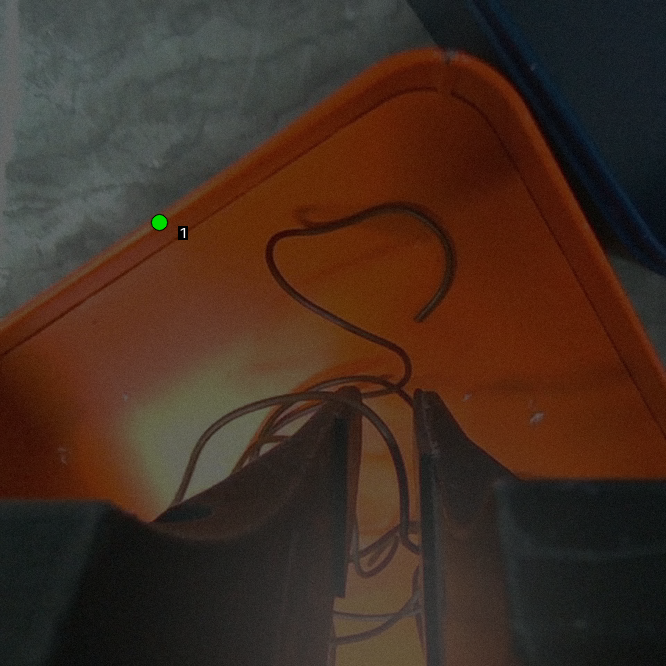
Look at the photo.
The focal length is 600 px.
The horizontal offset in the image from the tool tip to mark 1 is 42 millimeters left.
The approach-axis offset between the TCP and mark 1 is 8 millimeters.
